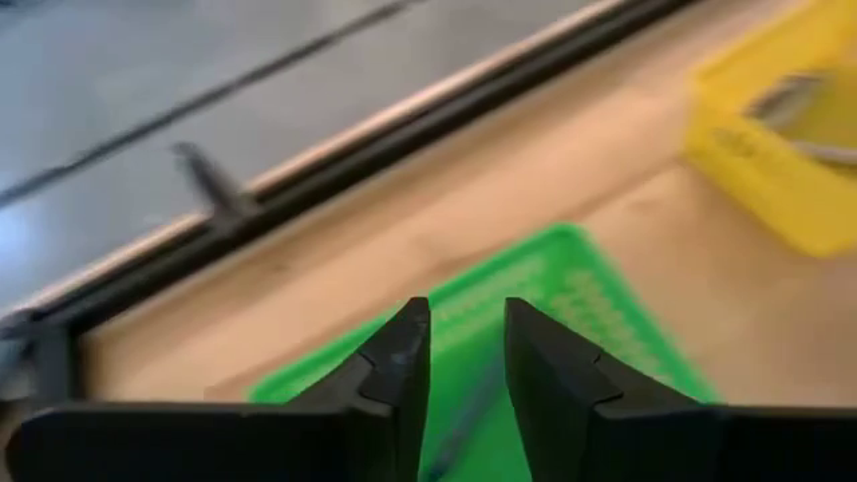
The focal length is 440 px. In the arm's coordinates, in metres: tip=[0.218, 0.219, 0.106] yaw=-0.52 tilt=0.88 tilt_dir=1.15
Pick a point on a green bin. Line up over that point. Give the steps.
Green bin: at (588, 308)
Spot straight below the gripper: (482, 401)
Offset right in the picture ≈ 0.048 m
Offset up in the picture ≈ 0.030 m
Picture right, in the arm's axes = (cos(yaw), sin(yaw)) = (cos(-0.52), sin(-0.52)) = (0.868, -0.497)
Picture up, in the arm's axes = (-sin(yaw), cos(yaw)) = (0.497, 0.868)
Move = offset right × picture right + offset up × picture up = 0.048 × (0.868, -0.497) + 0.030 × (0.497, 0.868) = (0.057, 0.002) m
Goal = tip + move = (0.218, 0.219) + (0.057, 0.002) = (0.275, 0.221) m
Length of the move = √(0.057² + 0.002²) = 0.057 m
Lined up before the move (within 0.02 m)? 0.057 ≥ 0.02, so no
